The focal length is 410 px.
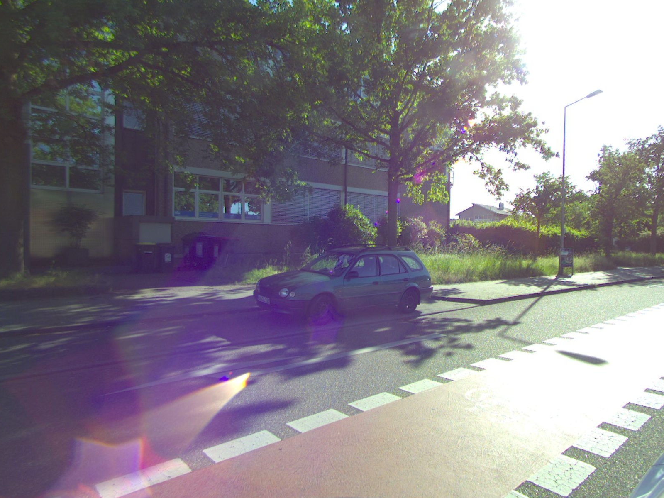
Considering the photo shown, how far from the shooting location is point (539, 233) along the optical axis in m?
24.0

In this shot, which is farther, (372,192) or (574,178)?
(372,192)

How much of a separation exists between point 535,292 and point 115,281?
40.7ft

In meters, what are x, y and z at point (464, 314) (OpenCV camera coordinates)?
(2.95, 1.40, 9.06)

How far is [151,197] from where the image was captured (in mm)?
18978

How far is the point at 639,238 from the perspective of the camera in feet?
178

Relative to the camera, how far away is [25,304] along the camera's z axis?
8231 millimetres

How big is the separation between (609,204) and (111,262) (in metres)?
32.8

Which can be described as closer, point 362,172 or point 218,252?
point 218,252

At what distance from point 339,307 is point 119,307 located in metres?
4.29

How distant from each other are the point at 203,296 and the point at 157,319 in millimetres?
2024

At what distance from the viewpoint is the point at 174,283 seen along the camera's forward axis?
1160 cm

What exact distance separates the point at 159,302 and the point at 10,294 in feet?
9.28

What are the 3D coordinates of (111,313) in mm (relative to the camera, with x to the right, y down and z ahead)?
(-4046, 1142, 7793)

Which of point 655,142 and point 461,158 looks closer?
point 461,158

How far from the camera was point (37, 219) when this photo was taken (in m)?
16.0

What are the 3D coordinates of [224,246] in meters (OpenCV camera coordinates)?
(-3.95, -0.08, 15.39)

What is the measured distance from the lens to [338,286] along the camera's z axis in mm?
7956

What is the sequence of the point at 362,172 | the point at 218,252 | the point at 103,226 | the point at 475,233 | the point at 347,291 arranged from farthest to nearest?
the point at 475,233, the point at 362,172, the point at 103,226, the point at 218,252, the point at 347,291

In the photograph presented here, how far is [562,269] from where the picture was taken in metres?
20.2

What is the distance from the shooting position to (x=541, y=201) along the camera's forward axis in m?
22.6

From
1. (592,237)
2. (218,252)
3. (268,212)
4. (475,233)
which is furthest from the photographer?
(592,237)

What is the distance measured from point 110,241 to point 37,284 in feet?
28.9
